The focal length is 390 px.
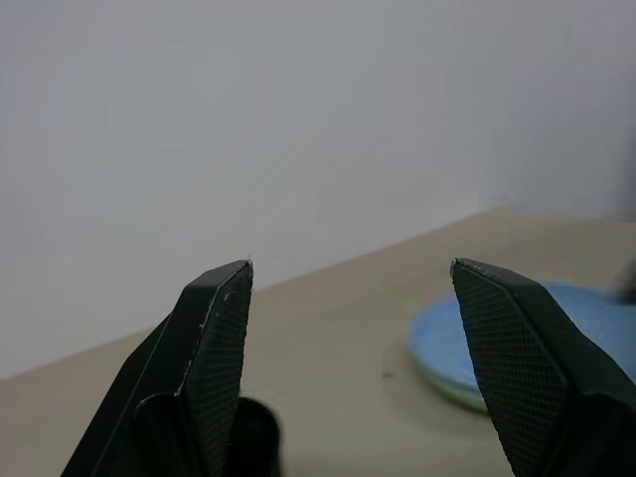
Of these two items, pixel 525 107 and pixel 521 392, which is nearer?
pixel 521 392

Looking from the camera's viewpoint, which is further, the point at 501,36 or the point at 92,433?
the point at 501,36

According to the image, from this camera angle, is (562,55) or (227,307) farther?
(562,55)

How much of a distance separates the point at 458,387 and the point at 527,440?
0.262m

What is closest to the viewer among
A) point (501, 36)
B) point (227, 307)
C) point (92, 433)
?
point (92, 433)

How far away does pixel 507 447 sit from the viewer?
75 mm

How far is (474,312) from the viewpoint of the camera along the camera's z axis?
3.65 inches

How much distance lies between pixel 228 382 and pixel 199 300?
0.018m

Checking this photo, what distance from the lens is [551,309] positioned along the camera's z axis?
0.234ft

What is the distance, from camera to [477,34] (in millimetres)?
809

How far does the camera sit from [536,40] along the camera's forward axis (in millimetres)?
852

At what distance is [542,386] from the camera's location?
6.4cm

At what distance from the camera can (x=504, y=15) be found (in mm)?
816

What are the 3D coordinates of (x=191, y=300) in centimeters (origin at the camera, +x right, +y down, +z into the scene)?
(-2.4, 1.1, 7.3)

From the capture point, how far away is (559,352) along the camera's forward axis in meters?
0.062

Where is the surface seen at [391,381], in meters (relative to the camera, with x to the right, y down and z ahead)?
(0.067, 0.130, 0.362)

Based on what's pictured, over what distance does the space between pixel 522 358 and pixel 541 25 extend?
1.025 m

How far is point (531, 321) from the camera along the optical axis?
6.9cm

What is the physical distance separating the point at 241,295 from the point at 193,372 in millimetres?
31

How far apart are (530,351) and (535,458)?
0.059ft

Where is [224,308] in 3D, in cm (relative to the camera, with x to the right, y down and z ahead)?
(-1.8, 1.3, 7.7)

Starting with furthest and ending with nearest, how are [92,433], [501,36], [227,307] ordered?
[501,36] > [227,307] > [92,433]

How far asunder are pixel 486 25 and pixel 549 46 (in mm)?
175
